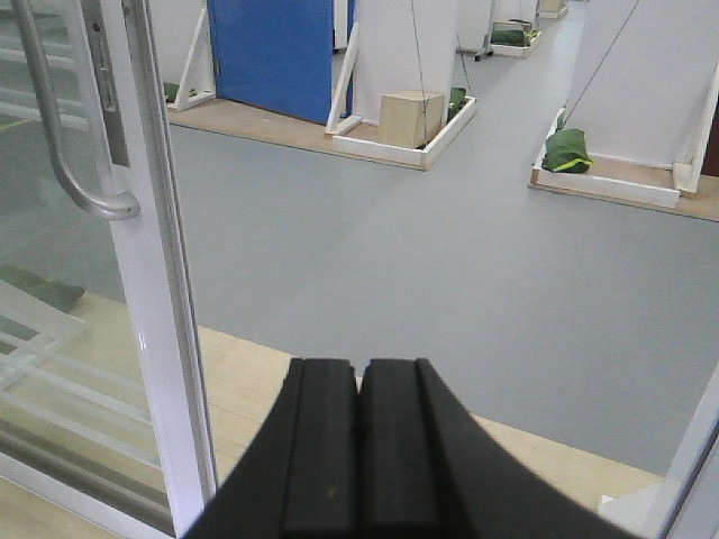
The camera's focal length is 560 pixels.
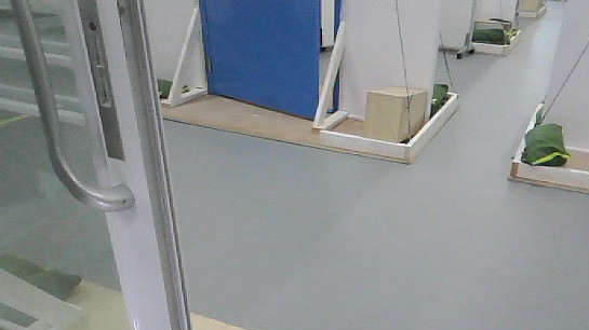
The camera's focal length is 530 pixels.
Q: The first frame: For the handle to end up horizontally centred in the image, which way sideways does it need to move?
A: Right.
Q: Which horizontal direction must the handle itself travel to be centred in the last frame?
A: Right.
